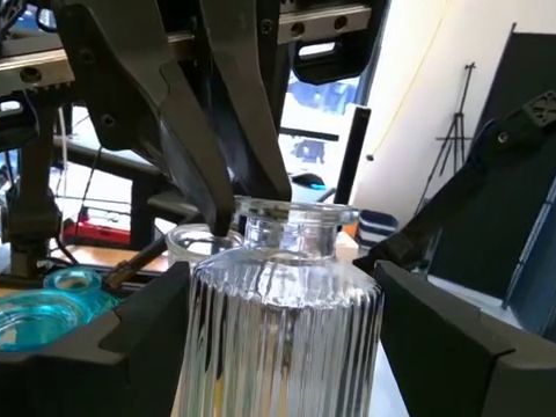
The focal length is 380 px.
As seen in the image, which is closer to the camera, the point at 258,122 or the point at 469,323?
the point at 469,323

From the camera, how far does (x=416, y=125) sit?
2885 millimetres

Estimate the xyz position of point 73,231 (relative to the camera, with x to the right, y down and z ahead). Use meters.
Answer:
(-0.993, 0.109, 1.735)

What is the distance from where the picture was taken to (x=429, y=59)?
2.747m

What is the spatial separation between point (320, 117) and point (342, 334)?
2999 mm

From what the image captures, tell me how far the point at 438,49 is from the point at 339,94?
0.722 meters

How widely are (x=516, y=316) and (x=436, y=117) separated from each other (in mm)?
1493

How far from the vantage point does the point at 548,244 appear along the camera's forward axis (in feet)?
8.095

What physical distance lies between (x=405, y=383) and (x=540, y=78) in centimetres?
274.1

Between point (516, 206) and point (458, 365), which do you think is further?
point (516, 206)

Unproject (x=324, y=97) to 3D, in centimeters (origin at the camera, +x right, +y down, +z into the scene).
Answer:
(35.3, -85.2, 293.8)

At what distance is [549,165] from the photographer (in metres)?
2.484

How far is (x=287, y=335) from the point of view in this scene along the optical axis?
3.30 inches

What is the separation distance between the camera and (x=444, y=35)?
2707mm

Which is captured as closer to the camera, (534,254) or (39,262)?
(39,262)

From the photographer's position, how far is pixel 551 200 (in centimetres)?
251.3

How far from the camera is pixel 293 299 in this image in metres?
0.085
